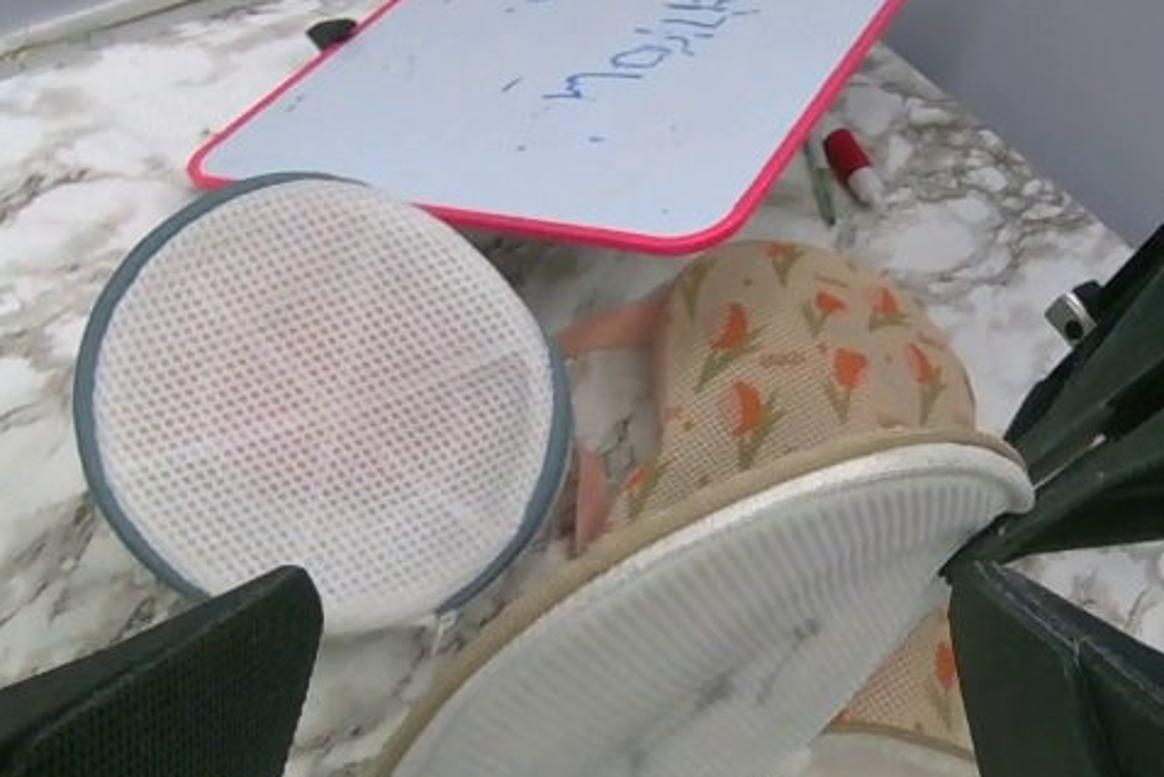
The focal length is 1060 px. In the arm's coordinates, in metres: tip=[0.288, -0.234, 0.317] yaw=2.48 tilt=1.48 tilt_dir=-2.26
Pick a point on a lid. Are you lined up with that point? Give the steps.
Lid: pixel (714, 688)
Where the gripper would land, going straight down: (583, 680)
Error right in the picture ≈ 0.036 m
Error up in the picture ≈ 0.018 m
Picture right, in the arm's axes = (cos(yaw), sin(yaw)) = (cos(2.48), sin(2.48)) = (-0.789, 0.614)
Picture up, in the arm's axes = (-sin(yaw), cos(yaw)) = (-0.614, -0.789)
Move = error right * picture right + error up * picture up = 0.036 * (-0.789, 0.614) + 0.018 * (-0.614, -0.789) = (-0.039, 0.008) m
Target = tip + move = (0.288, -0.234) + (-0.039, 0.008) = (0.249, -0.226) m
Length of the move = sqrt((-0.039)^2 + 0.008^2) = 0.040 m
Lined up (within 0.02 m)? 0.040 >= 0.02, so no
